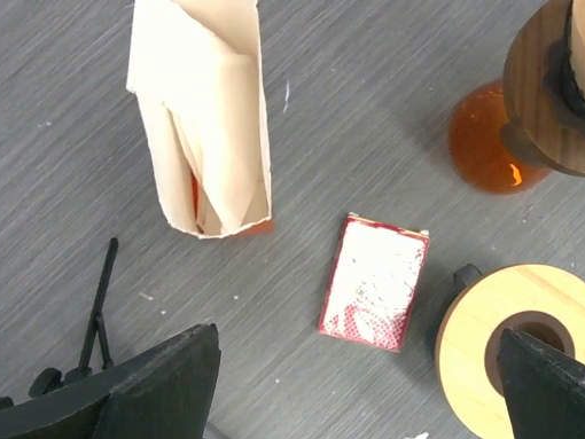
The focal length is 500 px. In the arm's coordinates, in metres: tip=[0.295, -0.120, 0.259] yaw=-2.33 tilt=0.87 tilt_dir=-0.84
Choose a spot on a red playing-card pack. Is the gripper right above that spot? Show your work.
Red playing-card pack: at (381, 257)
Spot straight below the gripper: (332, 300)
Offset right in the picture: about 0.037 m
Offset up in the picture: about 0.034 m
Picture right, in the arm's axes = (cos(yaw), sin(yaw)) = (cos(-2.33), sin(-2.33)) = (-0.688, -0.725)
Picture up, in the arm's axes = (-sin(yaw), cos(yaw)) = (0.725, -0.688)
Move = offset right * picture right + offset up * picture up = 0.037 * (-0.688, -0.725) + 0.034 * (0.725, -0.688) = (-0.001, -0.050) m
New position = tip + move = (0.295, -0.120) + (-0.001, -0.050) = (0.294, -0.170) m
Length of the move = sqrt((-0.001)^2 + (-0.050)^2) = 0.050 m
Lined up (within 0.02 m)? 0.050 >= 0.02, so no
